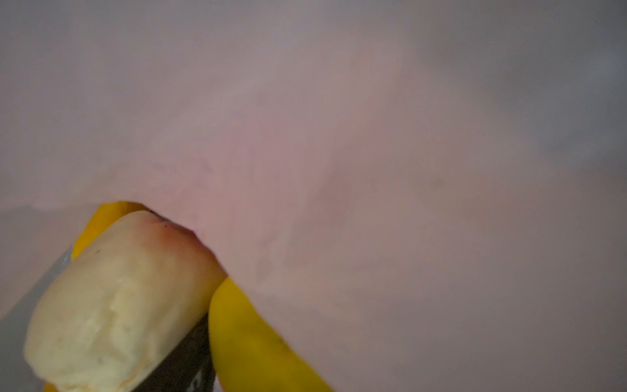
[request] To slide the cream fake fruit near (119, 298) to the nearest side edge of the photo, which way should it move, left or right?
[reply] left
[request] Would someone who claims the cream fake fruit near (119, 298) lies left of the image centre be mistaken?
[reply] no
